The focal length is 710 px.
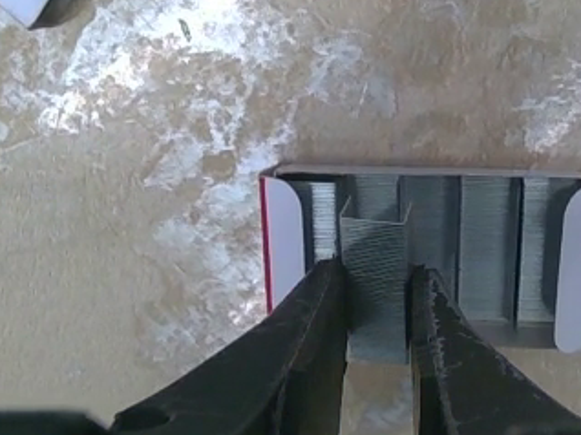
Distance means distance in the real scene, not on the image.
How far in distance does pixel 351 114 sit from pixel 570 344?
0.069 m

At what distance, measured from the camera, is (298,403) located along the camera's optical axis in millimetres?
83

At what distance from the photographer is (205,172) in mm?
167

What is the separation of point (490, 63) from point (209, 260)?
0.262ft

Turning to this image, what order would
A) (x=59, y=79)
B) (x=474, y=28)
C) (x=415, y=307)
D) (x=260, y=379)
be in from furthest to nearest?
1. (x=59, y=79)
2. (x=474, y=28)
3. (x=415, y=307)
4. (x=260, y=379)

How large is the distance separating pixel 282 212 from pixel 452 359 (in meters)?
0.067

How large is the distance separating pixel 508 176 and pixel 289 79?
0.051 m

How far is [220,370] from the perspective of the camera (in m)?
0.093

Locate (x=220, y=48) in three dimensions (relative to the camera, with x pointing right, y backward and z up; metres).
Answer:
(-0.015, -0.156, 0.036)

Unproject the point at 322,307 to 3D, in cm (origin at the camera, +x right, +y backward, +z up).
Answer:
(0.5, -11.6, -1.4)

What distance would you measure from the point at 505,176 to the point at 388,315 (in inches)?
1.49

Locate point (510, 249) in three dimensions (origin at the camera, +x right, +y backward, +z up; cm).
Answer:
(4.8, -15.0, -0.7)

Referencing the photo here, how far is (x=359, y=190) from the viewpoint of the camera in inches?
5.90

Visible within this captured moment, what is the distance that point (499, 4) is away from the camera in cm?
13.8

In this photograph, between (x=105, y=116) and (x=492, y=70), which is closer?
(x=492, y=70)

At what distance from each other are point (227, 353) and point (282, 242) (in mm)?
57

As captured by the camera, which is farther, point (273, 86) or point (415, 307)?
point (273, 86)

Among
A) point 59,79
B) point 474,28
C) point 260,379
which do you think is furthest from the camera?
point 59,79

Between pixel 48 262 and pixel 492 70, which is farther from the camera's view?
pixel 48 262

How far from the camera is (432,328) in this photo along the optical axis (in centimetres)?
10.4

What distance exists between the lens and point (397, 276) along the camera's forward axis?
0.142 meters

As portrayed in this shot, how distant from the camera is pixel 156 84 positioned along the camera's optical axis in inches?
6.38

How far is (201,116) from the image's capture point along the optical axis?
16.2 cm
